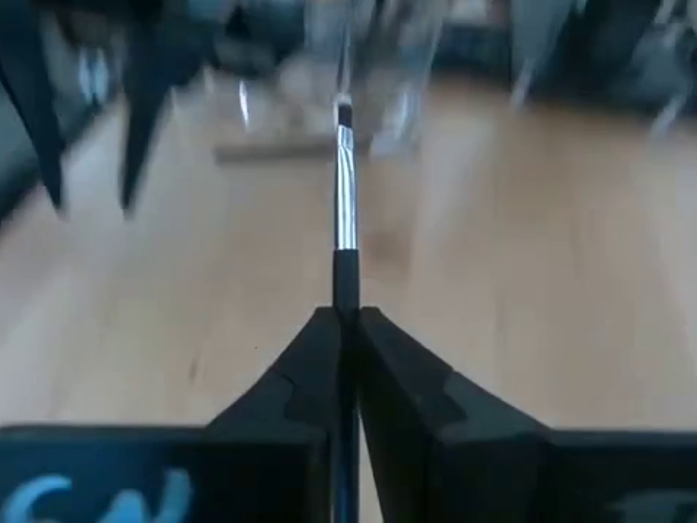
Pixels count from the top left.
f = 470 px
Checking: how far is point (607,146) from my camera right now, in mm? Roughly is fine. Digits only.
357

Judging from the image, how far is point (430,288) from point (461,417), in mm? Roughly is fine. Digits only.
200

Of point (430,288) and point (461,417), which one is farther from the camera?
point (430,288)

